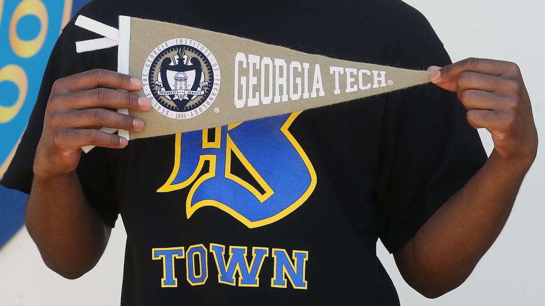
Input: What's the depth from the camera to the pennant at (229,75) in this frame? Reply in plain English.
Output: The distance between the lens and the pennant at (229,75) is 120 cm.
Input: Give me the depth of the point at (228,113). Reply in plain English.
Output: Relative to the camera, the point at (228,113) sits at a depth of 119 cm.
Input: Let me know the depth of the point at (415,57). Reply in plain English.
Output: The depth at the point at (415,57) is 127 cm.
